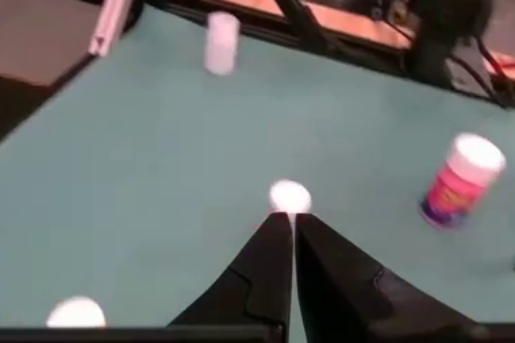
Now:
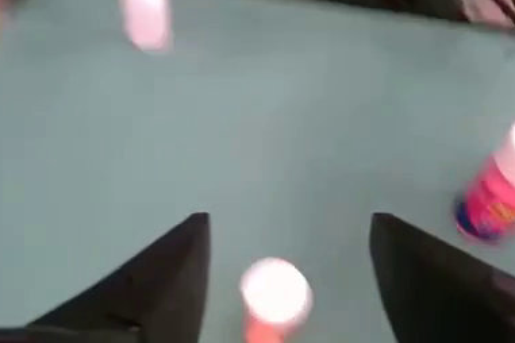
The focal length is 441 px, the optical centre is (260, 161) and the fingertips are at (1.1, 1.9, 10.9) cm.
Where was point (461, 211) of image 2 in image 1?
[425, 202]
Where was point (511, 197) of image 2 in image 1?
[459, 186]
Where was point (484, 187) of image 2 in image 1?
[441, 181]
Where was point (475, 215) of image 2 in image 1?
[433, 203]
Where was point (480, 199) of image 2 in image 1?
[437, 191]
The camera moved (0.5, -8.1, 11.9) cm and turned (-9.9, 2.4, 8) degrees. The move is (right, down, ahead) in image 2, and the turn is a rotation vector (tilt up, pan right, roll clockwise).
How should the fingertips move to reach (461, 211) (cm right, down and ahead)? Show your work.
Same point in image 1: (425, 202)
Lens distortion: small
With the camera's turn undone = (425, 202) rotated by (9.9, -2.4, -8) degrees = (404, 104)
Parallax in y = 104 - 211 = -107 px
Pixels from centre = 104 - 161 = -57 px
Depth = (focal length × move down - pixels from centre × move ahead) / parallax = (441 × (-8.1) - (-57) × 11.9) / (-107) = (-3572.1 - (-678.3)) / (-107) = -2893.8 / (-107) = 27.0 cm
Right of the camera = (x - centre x) × depth / focal length = (461 - 260) × 27.0 / 441 = 12.3 cm
Down from the camera = (y - centre y) × depth / focal length = (211 - 161) × 27.0 / 441 = 3.1 cm
From the fingertips = (right, down, depth) - fingertips = (12.3, 3.1, 27.0) - (1.1, 1.9, 10.9) = (11.2, 1.2, 16.1) cm
Between the fingers? no
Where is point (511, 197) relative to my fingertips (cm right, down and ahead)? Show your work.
Same point in image 1: (459, 186)
Lens distortion: small
With the camera's turn undone = (459, 186) rotated by (9.9, -2.4, -8) degrees = (435, 83)
Parallax in y = 83 - 197 = -114 px
Pixels from centre = 83 - 161 = -78 px
Depth = (focal length × move down - pixels from centre × move ahead) / parallax = (441 × (-8.1) - (-78) × 11.9) / (-114) = (-3572.1 - (-928.2)) / (-114) = -2643.9 / (-114) = 23.2 cm
Right of the camera ≈ 13.4 cm
Down from the camera ≈ 1.9 cm
From the fingertips = (right, down, depth) - fingertips = (13.4, 1.9, 23.2) - (1.1, 1.9, 10.9) = (12.3, 0.0, 12.3) cm
Between the fingers? no
